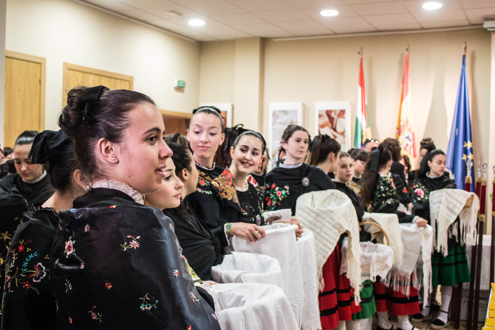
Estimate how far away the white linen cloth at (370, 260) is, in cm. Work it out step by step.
Endpoints: (341, 259), (393, 259)
Real size ≈ 34.9 cm
Apparent size = 393 - 341 = 52 px
Focal length ≈ 440 px
Distance = focal length * real size / apparent size = 440 * 34.9 / 52 = 295.3 cm
